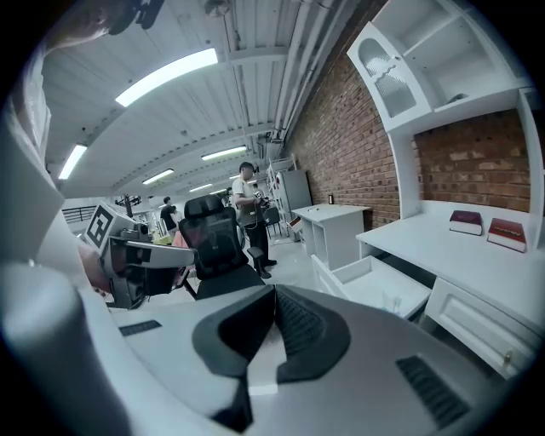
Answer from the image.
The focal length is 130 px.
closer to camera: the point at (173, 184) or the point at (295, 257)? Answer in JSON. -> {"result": "point at (295, 257)"}
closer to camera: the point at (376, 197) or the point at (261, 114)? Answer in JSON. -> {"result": "point at (376, 197)"}
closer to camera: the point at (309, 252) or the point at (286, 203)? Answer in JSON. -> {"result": "point at (309, 252)"}
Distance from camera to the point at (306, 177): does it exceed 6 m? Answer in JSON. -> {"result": false}
